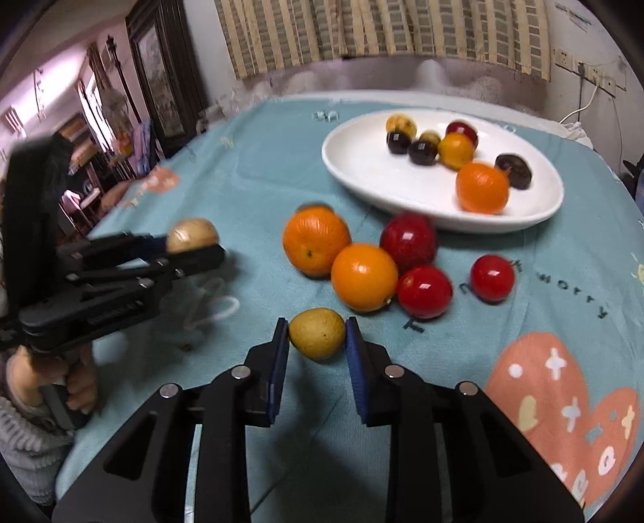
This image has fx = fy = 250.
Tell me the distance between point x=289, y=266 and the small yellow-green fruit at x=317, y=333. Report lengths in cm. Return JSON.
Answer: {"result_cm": 8}
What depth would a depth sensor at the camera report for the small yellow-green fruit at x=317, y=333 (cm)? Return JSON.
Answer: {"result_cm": 11}
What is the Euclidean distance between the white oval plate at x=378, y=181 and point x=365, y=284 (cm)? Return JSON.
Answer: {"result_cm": 14}
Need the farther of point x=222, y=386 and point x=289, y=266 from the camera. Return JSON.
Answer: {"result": "point x=289, y=266"}
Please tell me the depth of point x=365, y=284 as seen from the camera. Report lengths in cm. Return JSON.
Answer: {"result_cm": 13}
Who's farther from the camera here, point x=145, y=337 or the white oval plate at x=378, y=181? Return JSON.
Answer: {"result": "white oval plate at x=378, y=181"}
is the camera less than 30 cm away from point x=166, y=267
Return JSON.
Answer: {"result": true}
